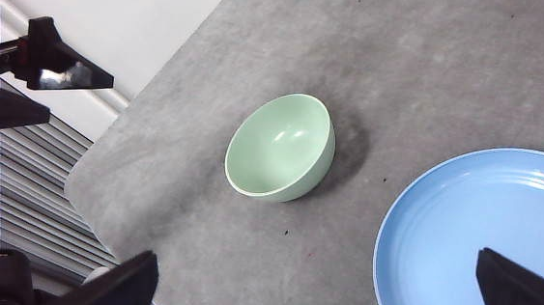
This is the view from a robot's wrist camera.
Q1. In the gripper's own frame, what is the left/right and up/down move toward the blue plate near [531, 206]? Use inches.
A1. Right 7.1 in, down 3.9 in

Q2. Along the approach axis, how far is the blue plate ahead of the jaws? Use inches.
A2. 8.9 in

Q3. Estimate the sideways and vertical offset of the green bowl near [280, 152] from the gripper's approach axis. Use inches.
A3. Left 1.8 in, down 4.8 in

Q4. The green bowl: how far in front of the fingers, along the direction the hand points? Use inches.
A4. 16.4 in

